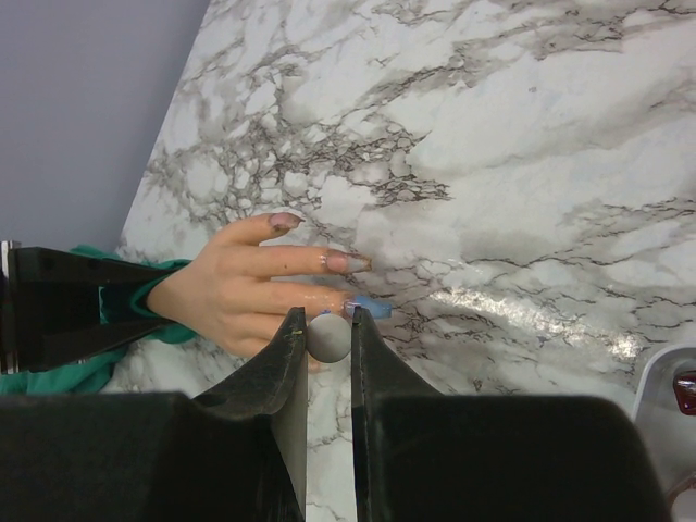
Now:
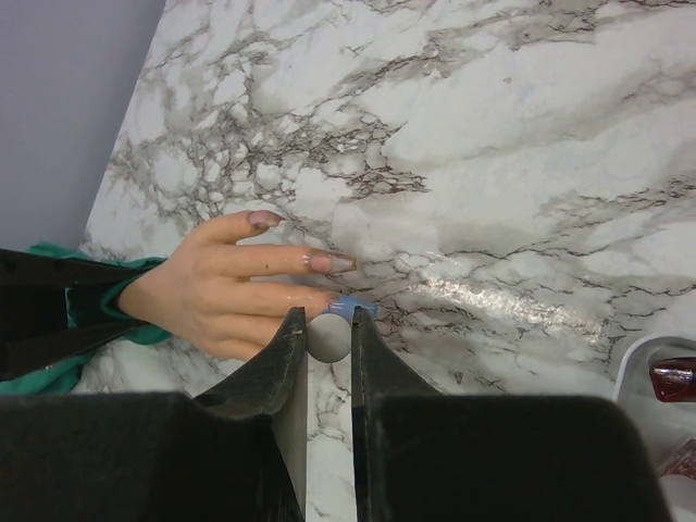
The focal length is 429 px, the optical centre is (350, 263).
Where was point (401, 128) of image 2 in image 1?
[426, 137]
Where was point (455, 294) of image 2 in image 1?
[475, 301]
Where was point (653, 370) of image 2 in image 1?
[676, 382]
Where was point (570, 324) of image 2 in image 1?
[592, 334]
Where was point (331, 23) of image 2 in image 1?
[359, 35]
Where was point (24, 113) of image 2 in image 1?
[70, 124]
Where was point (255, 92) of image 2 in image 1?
[284, 103]
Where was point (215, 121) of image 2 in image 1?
[246, 130]
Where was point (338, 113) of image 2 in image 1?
[364, 123]
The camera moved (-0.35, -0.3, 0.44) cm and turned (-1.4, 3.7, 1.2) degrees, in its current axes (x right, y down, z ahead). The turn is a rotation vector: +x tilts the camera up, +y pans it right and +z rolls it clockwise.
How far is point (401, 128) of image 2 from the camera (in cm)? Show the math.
In image 1: (426, 137)
Lens distortion: small
Corrected for the turn = (426, 137) rotated by (1.4, -3.7, -1.2) degrees = (395, 125)
Shift in x = 395 - 401 = -6 px, too small to triangulate
Estimated depth ≈ 30.1 cm
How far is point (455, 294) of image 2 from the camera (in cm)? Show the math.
In image 1: (475, 301)
Lens distortion: small
Corrected for the turn = (475, 301) rotated by (1.4, -3.7, -1.2) degrees = (446, 288)
Shift in x = 446 - 455 = -9 px, too small to triangulate
Estimated depth ≈ 24.8 cm
